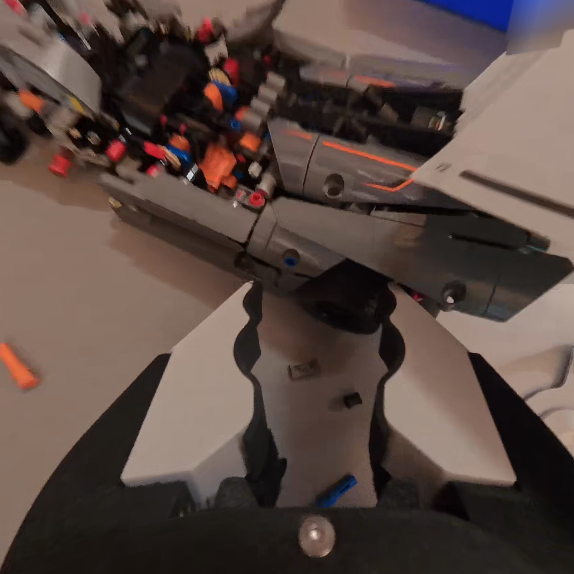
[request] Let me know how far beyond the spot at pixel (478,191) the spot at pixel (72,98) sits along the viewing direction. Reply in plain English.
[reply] The spot at pixel (72,98) sits 8.7 centimetres further back.
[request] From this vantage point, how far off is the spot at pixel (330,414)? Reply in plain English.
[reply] Around 17.1 centimetres.
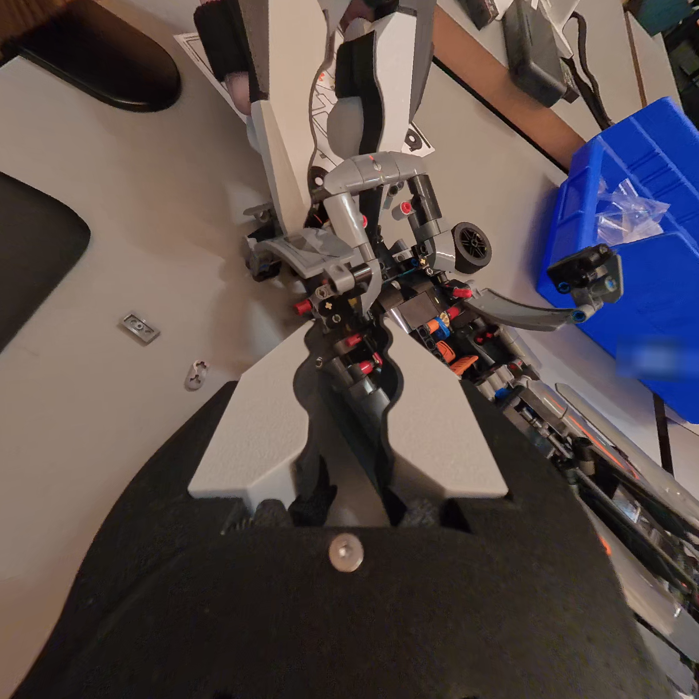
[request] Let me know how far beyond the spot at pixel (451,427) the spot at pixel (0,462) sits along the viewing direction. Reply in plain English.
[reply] The spot at pixel (0,462) sits 3.8 centimetres further back.
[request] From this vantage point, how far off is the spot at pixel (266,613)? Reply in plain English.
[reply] Around 4.3 centimetres.
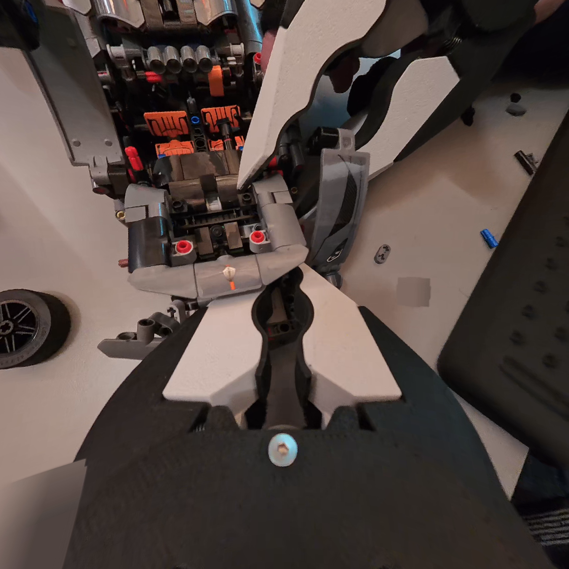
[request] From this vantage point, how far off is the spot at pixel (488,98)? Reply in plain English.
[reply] Around 22.9 centimetres.
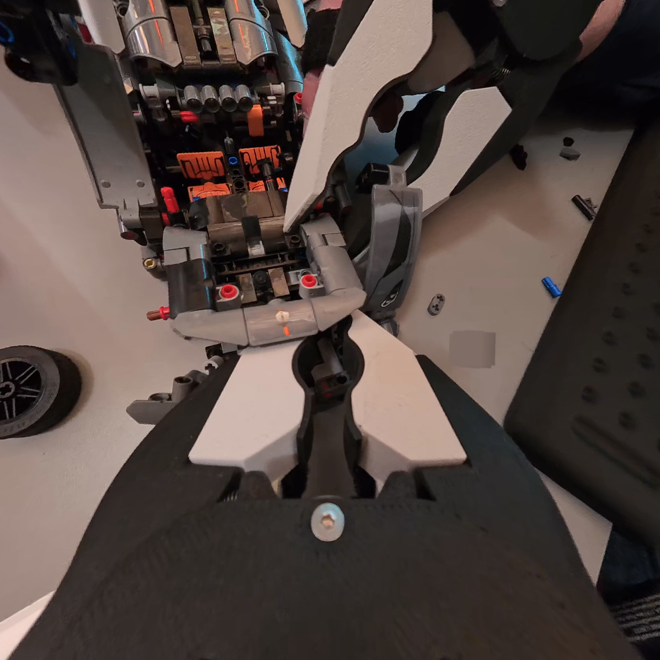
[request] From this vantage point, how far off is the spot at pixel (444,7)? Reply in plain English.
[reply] Around 10.8 centimetres.
